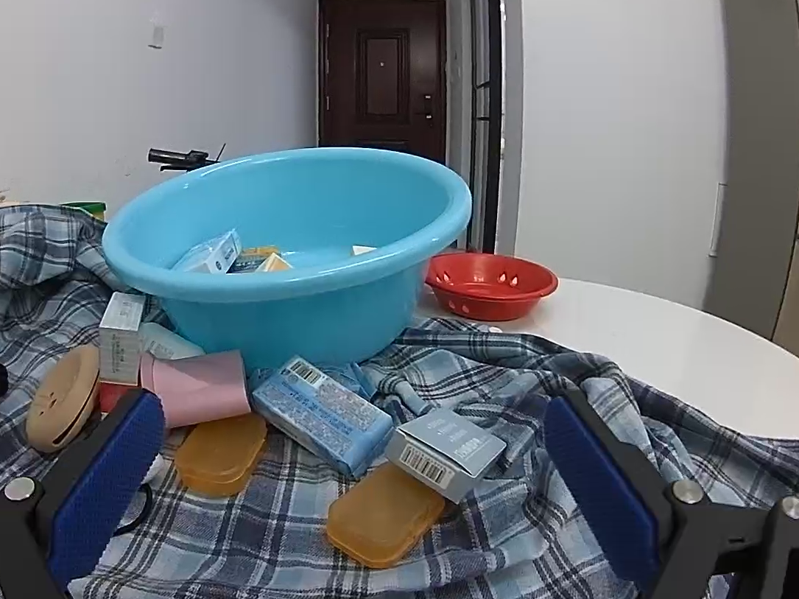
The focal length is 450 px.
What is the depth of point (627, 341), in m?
0.391
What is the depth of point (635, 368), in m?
0.345
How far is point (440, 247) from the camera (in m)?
0.282
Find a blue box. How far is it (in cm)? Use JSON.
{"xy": [324, 421], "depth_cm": 24.6}
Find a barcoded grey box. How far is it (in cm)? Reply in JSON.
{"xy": [445, 454], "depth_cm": 19.7}
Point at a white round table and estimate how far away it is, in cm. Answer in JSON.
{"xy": [685, 358], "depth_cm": 34.9}
